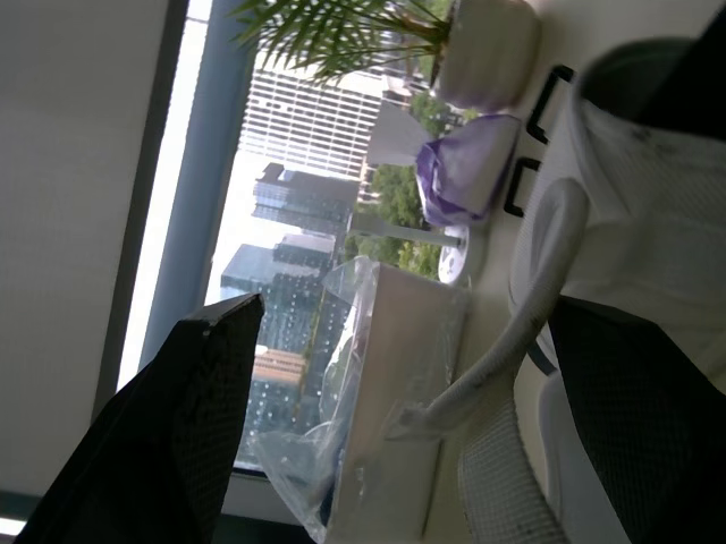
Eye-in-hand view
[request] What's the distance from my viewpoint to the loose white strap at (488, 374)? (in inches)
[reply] 3.5
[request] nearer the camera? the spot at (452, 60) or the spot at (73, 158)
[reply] spot at (452, 60)
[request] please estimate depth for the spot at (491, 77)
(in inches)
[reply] 16.8
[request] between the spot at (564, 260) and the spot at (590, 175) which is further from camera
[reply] spot at (590, 175)
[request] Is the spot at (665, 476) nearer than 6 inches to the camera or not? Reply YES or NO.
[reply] YES.
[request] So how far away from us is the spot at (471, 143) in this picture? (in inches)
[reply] 16.7
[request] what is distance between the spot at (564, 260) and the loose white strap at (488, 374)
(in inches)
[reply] 1.1
